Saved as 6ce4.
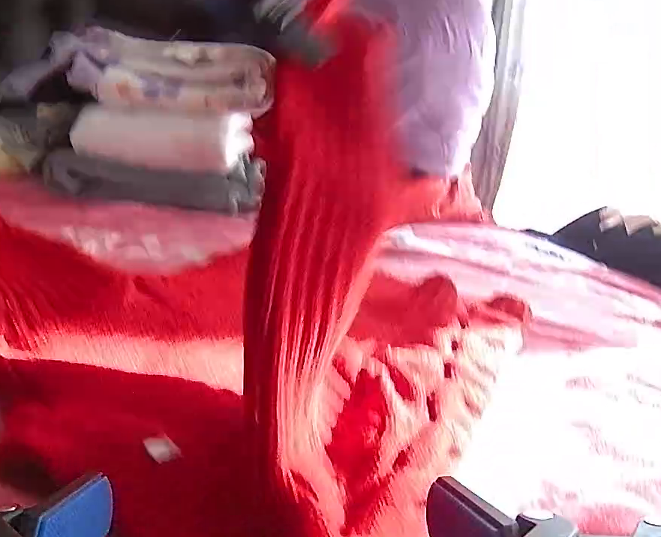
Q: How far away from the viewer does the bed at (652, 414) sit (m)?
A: Approx. 0.352 metres
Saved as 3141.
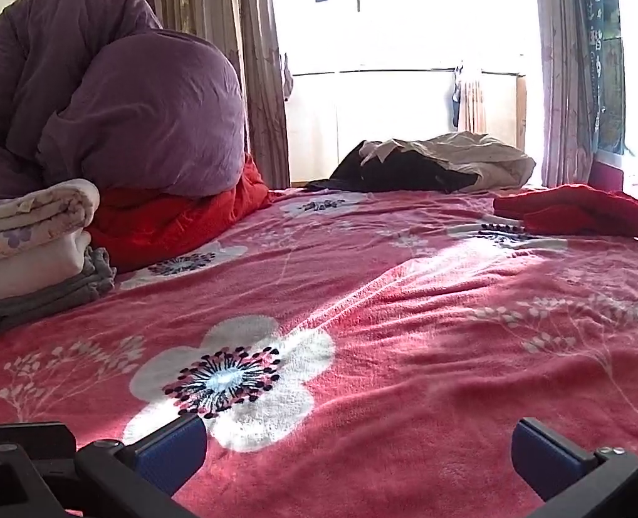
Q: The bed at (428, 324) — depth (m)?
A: Approx. 0.507 metres
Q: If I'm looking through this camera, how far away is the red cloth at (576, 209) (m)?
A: Approx. 0.813 metres
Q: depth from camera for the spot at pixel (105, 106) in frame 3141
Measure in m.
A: Approx. 0.765 metres
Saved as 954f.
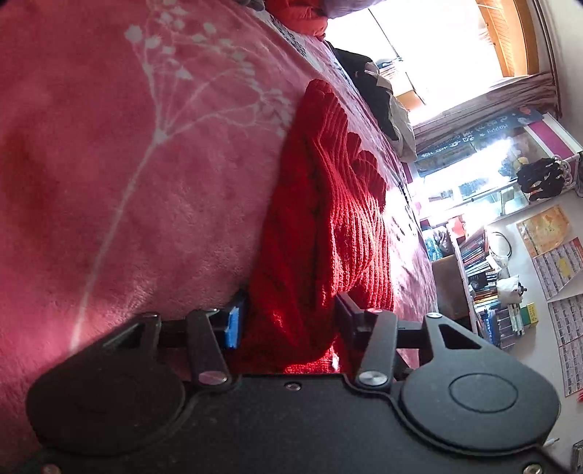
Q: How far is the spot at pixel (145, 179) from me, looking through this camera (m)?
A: Approx. 0.112 metres
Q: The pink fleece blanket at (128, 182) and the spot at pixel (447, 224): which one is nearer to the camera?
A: The pink fleece blanket at (128, 182)
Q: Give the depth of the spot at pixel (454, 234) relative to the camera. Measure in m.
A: Approx. 1.705 metres
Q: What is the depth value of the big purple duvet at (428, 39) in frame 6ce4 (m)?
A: Approx. 0.746 metres
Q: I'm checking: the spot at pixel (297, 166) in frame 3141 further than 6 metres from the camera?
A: No
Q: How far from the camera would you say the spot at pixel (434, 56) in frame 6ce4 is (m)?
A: Approx. 0.757 metres
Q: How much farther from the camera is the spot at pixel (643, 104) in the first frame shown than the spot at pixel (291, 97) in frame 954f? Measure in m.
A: 2.778 metres
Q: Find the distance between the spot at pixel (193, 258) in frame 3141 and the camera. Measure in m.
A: Approx. 0.844 metres
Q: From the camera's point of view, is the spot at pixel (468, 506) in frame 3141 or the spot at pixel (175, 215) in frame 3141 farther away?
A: The spot at pixel (175, 215) in frame 3141
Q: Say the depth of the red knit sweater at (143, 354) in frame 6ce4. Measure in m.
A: Approx. 0.260 metres
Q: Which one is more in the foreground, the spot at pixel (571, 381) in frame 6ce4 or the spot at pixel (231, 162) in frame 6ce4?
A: The spot at pixel (571, 381) in frame 6ce4
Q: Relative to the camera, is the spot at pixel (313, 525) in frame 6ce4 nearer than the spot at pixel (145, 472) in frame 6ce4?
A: Yes
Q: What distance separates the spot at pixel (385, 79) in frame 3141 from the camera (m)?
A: Approx. 3.518 metres
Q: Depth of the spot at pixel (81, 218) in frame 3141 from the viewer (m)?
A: Approx. 0.607 metres
